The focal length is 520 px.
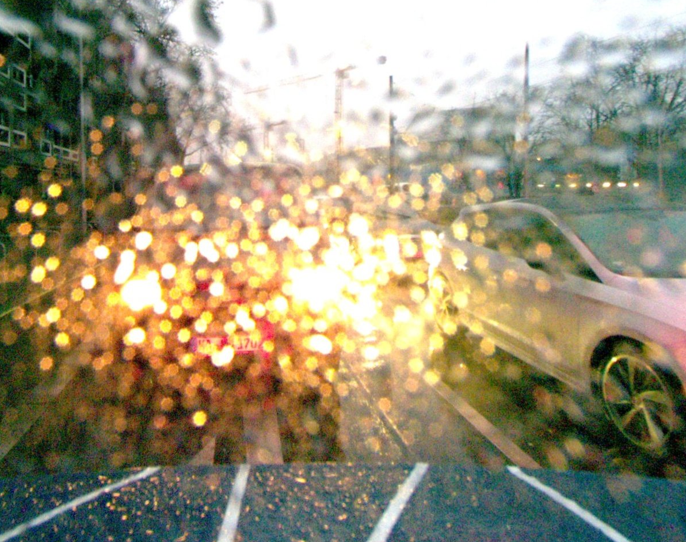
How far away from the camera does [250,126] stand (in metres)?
60.7

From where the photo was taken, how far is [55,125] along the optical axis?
34.1 meters

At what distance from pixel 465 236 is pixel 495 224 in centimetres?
57

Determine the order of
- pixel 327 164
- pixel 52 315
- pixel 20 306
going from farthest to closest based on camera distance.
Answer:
1. pixel 327 164
2. pixel 20 306
3. pixel 52 315

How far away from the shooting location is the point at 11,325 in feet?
22.0

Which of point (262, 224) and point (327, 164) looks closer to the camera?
point (262, 224)

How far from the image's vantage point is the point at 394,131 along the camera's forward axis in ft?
124

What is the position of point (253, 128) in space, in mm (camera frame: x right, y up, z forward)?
(-11022, 17148, 60551)

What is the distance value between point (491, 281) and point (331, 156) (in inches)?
1982

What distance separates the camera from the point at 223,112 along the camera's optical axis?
48951 mm

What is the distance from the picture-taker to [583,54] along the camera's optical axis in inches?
2653

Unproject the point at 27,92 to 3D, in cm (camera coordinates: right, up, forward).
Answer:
(-1993, 1112, 2899)

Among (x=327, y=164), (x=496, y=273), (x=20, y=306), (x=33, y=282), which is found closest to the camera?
(x=496, y=273)

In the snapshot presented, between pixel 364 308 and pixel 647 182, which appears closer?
pixel 364 308

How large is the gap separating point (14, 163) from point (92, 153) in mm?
22433

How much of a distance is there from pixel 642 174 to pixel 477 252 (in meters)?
76.6

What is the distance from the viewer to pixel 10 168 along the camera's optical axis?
1070 inches

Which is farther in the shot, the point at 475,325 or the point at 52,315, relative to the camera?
the point at 52,315

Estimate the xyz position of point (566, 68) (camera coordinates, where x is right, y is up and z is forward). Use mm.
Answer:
(23525, 22241, 59884)

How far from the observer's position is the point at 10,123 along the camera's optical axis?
2903cm

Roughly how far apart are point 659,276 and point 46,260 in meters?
12.9

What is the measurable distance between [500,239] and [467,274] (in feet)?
1.49

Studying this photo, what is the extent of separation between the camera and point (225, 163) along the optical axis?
60.6 metres
